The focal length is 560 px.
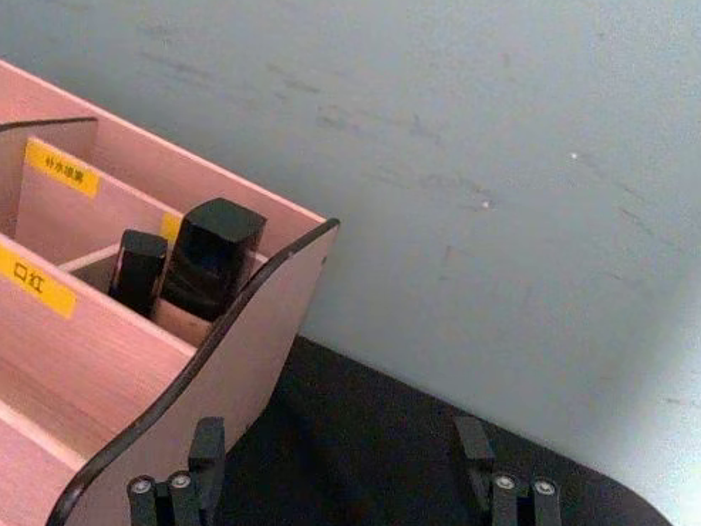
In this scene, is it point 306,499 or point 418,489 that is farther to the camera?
point 418,489

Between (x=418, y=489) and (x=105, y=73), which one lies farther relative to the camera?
(x=105, y=73)

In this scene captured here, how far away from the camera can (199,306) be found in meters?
0.23

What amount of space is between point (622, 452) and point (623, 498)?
0.107 ft

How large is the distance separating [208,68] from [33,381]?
25.0cm

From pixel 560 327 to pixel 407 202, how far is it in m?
0.14

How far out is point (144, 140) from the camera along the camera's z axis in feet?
1.07

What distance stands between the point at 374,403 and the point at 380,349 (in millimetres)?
57

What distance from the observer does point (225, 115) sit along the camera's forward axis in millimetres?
407

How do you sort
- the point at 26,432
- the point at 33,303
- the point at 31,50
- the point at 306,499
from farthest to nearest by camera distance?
the point at 31,50 → the point at 306,499 → the point at 33,303 → the point at 26,432

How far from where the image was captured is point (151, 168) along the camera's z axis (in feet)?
1.08

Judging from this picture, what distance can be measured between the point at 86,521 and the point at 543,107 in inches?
13.12

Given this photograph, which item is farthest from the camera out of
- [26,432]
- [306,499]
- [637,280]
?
[637,280]

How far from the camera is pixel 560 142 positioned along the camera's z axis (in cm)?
36.7

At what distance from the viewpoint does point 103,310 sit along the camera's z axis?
22.2cm

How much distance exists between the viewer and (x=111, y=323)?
0.729 feet

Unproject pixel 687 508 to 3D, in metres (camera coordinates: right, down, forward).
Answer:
(0.255, 0.186, 0.441)

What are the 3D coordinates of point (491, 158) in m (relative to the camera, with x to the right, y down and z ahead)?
(0.093, -0.070, 0.379)

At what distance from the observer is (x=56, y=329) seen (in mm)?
234

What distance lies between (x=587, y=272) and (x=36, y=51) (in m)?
0.45

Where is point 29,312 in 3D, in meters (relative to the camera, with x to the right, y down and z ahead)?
(-0.142, 0.022, 0.237)

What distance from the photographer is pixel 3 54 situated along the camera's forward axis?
16.86 inches

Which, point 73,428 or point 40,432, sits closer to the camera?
point 40,432
